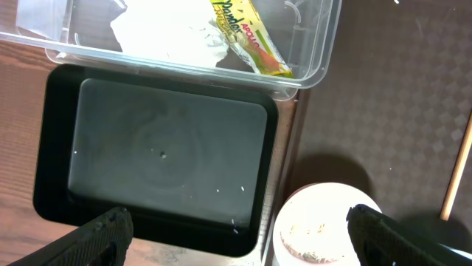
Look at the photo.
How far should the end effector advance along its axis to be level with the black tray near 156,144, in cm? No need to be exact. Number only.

20

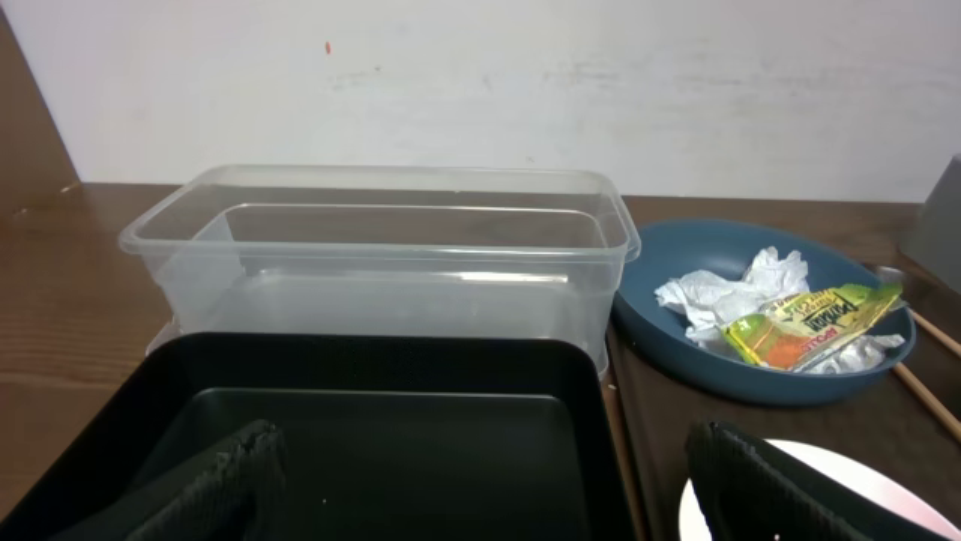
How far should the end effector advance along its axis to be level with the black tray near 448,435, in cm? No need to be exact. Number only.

15

